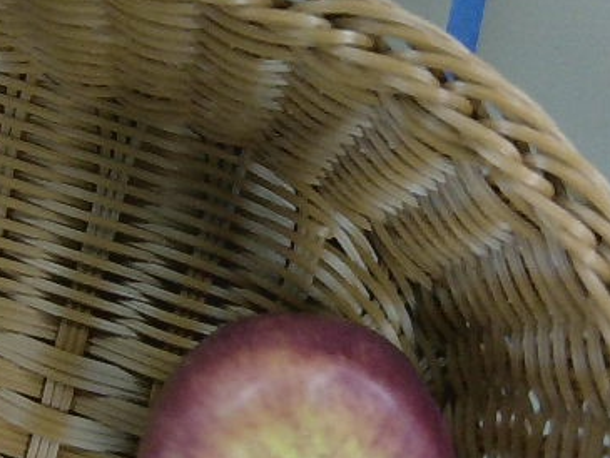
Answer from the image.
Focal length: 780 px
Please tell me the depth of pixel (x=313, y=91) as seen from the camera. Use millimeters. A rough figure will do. 190 millimeters
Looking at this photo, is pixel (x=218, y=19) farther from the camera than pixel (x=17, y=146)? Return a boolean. False
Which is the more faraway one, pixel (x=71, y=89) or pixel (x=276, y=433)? Pixel (x=71, y=89)
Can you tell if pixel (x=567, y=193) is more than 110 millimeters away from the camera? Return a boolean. True
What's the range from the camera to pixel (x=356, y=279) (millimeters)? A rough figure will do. 230 millimeters
